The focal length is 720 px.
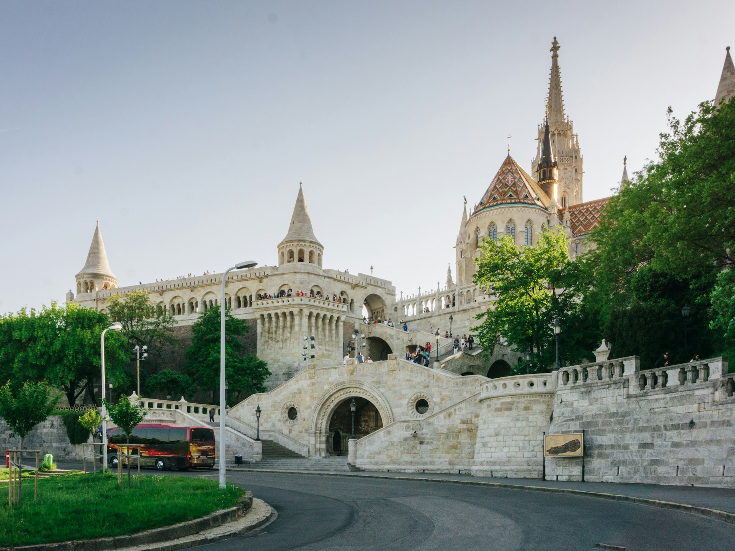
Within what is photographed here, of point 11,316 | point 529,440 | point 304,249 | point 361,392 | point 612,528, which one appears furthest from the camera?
point 304,249

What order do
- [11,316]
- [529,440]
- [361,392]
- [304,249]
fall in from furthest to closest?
1. [304,249]
2. [11,316]
3. [361,392]
4. [529,440]

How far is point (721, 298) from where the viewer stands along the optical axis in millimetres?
20932

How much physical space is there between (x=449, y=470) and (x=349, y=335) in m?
29.9

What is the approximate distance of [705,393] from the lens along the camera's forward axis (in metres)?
19.5

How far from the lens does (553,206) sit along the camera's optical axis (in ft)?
237

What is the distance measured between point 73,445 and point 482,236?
38516 millimetres

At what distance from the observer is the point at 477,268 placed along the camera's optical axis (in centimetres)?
6806

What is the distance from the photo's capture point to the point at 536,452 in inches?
1048

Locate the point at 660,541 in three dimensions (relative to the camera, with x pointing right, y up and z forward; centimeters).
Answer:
(447, -406, 1106)

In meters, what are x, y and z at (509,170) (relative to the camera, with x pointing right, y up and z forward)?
(13.63, 10.09, 69.64)

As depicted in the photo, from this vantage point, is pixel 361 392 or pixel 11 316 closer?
pixel 361 392

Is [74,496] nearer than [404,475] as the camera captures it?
Yes

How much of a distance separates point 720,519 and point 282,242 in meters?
49.9

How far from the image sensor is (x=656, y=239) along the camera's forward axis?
84.6 feet

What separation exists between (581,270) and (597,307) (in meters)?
2.71

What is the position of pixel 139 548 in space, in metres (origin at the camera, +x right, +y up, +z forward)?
(-3.44, -4.12, 10.87)

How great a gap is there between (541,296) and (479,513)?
21913 mm

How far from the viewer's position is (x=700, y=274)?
92.1 feet

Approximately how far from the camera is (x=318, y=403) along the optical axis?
132 feet

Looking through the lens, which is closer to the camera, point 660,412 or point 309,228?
point 660,412

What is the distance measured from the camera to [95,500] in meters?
13.5

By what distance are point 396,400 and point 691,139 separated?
1924 cm
